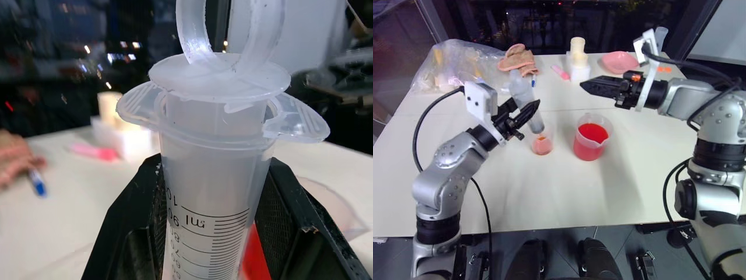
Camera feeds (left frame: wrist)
Question: Estimate the real-world distance between the syringe at (x=212, y=199) and point (x=278, y=255). Answer in a sentence.
Answer: They're about 2.5 centimetres apart.

Question: camera-to-point (x=46, y=114) minus camera-to-syringe at (x=212, y=199)? Tell me briefly.
Answer: By about 84.9 centimetres.

Question: Compute the depth of point (x=149, y=175) in camera coordinates. Answer in a sentence.
Answer: The depth is 7.5 centimetres.

Question: Find the depth of point (x=216, y=244). Answer in a sentence.
Answer: Its depth is about 8.1 centimetres.

Question: Point (x=145, y=203) is how far from the camera? Tell me briefly.
Answer: About 6.4 centimetres.

